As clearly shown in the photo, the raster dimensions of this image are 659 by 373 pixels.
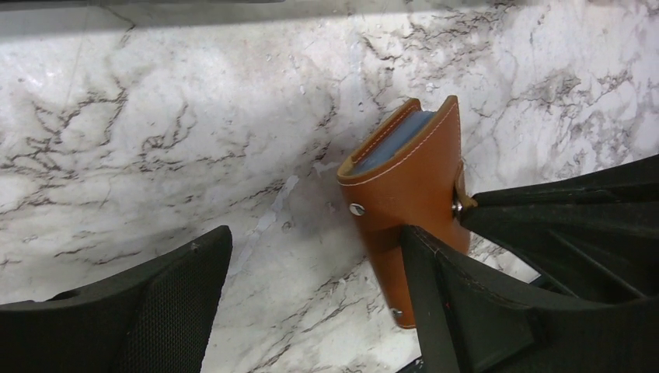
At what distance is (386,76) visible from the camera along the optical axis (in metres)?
0.208

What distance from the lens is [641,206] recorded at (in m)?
0.127

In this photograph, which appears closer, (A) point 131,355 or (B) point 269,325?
(A) point 131,355

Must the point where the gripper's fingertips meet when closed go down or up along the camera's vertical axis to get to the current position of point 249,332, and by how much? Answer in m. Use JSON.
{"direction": "down", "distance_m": 0.061}

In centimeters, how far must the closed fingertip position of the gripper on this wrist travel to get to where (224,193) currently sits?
5.2

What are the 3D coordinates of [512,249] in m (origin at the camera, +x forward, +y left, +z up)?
(0.167, -0.090, -0.029)

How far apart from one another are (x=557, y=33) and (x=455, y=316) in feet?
1.095

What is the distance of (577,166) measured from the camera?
1.254 feet

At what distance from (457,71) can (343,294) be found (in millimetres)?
177

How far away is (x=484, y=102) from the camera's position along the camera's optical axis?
0.267 metres

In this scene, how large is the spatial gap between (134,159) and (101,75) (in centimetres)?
3.5

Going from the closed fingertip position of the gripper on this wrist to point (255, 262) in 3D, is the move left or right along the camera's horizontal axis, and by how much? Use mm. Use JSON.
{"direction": "left", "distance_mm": 35}

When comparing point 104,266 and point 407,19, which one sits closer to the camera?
point 104,266

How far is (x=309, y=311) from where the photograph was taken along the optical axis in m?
0.208

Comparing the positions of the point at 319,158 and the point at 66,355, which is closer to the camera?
the point at 66,355

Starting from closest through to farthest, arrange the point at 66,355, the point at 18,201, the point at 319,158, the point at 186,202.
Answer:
1. the point at 66,355
2. the point at 18,201
3. the point at 186,202
4. the point at 319,158

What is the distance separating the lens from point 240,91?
16.2 centimetres

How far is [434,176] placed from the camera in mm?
155

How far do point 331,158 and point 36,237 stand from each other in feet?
0.452

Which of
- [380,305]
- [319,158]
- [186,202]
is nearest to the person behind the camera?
[186,202]

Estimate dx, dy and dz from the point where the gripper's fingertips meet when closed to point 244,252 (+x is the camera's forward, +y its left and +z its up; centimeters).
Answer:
(2.9, 3.9, -1.4)

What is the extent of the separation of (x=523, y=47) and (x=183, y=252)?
30.8 cm

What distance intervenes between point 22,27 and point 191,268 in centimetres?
10.4

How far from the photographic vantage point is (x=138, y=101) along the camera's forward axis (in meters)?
0.140

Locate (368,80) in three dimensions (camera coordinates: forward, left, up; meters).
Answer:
(0.202, -0.022, 0.066)

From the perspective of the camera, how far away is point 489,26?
25.5cm

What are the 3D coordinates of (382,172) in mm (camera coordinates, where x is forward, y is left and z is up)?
(137, -20, 7)
